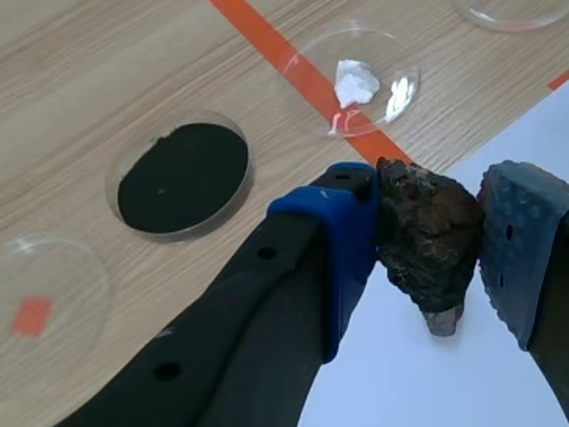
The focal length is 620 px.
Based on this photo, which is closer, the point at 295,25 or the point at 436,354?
the point at 436,354

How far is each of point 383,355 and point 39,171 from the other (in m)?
0.252

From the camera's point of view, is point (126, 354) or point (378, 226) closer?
point (378, 226)

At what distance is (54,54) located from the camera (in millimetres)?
472

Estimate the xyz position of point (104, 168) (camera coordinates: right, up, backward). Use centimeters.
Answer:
(-11.1, 2.8, -40.5)

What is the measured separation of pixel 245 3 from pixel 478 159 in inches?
8.49

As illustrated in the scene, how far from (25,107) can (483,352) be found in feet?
1.136

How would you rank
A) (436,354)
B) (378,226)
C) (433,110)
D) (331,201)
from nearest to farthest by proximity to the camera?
(331,201)
(378,226)
(436,354)
(433,110)

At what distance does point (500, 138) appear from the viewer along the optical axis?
1.122 ft

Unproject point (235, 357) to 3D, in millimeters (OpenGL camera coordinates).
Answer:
(-6, -19, -82)

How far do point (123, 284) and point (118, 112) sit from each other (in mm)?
128

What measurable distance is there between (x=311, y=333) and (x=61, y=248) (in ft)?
0.975

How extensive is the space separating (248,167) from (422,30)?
0.149m

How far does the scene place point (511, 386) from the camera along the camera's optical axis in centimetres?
27.7

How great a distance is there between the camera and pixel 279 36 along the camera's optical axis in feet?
1.399

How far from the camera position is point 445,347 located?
0.294 meters

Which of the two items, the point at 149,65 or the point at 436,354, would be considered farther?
the point at 149,65

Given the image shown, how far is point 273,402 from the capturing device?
99 mm

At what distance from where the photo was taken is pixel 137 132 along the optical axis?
0.413 meters

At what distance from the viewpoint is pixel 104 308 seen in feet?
1.163

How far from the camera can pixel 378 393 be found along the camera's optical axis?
0.958ft

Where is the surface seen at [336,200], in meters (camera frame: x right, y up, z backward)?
(0.010, 0.003, -0.120)

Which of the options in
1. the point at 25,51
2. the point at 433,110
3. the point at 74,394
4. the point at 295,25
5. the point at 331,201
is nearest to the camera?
the point at 331,201
